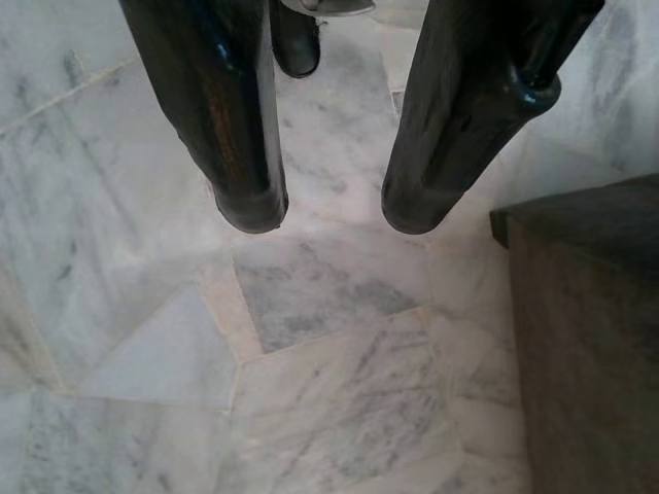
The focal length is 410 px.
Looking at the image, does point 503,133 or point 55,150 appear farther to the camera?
point 55,150

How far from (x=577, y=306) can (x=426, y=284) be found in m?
0.30

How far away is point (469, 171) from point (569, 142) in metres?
0.75

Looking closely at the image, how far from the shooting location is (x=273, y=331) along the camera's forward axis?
684 mm

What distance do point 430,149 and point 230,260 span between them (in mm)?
610

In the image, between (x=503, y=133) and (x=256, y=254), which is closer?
(x=503, y=133)

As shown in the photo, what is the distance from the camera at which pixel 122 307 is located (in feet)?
2.12

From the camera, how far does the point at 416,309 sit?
715mm

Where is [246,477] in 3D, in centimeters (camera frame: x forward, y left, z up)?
(73.6, 15.6, -42.2)

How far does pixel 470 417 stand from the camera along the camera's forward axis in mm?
788

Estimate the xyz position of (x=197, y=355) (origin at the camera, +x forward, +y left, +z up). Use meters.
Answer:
(0.675, 0.225, -0.184)

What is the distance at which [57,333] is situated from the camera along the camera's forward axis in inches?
25.36

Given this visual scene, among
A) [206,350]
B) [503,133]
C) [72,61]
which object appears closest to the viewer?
[503,133]

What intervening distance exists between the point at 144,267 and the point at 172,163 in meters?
0.17

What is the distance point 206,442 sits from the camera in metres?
0.71

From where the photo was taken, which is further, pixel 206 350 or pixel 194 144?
pixel 206 350

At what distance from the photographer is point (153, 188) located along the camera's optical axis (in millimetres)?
619

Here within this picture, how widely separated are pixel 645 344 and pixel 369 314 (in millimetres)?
422

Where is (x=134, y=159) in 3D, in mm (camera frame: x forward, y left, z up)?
(608, 297, 129)

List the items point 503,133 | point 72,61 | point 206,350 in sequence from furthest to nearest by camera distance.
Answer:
point 206,350
point 72,61
point 503,133

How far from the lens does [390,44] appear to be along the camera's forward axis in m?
0.61

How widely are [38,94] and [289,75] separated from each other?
357mm

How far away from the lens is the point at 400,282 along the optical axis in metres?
0.70
